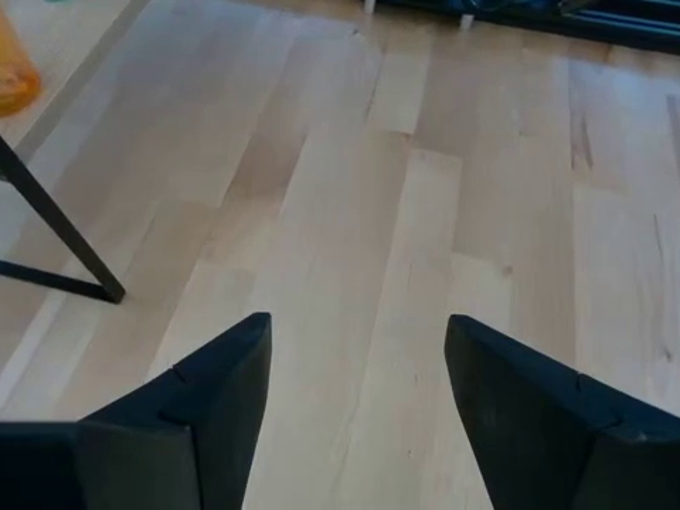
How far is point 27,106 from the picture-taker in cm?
21.5

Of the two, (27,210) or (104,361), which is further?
(27,210)

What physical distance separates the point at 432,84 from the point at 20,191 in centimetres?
37.5

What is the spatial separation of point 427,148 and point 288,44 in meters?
0.190

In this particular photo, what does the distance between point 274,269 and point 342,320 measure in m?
0.065

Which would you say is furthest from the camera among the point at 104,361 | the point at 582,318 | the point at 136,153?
the point at 136,153

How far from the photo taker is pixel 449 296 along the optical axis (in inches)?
13.51

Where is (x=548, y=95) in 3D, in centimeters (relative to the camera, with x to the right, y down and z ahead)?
(20.6, -15.7, 46.1)

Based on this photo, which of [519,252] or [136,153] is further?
[136,153]

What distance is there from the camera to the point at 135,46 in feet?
1.508

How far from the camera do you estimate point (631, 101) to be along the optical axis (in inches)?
18.25

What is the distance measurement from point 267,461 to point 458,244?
0.697ft

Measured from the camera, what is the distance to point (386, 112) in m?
0.435

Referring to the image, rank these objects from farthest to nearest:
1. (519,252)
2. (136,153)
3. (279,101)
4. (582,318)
(279,101) > (136,153) > (519,252) > (582,318)

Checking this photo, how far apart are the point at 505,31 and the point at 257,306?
0.411m

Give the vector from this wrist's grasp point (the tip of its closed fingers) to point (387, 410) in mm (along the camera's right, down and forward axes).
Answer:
(26, 81, 190)

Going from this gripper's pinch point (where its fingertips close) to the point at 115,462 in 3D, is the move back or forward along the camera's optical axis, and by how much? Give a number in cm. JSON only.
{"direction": "back", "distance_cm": 6.9}

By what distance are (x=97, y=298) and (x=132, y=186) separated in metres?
0.103

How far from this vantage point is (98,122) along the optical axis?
0.406 m

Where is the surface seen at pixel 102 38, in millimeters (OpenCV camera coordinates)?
(-131, -119, 246)

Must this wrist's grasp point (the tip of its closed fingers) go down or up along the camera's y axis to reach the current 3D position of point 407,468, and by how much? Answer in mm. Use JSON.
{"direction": "down", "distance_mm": 112}

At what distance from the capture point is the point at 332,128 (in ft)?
1.379

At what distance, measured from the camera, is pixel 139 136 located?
401 mm

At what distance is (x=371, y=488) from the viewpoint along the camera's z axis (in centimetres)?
27.6

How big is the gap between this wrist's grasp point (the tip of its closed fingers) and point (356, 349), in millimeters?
214

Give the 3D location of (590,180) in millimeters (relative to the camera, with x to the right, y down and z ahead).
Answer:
(218, -65, 408)

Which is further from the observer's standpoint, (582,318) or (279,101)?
(279,101)
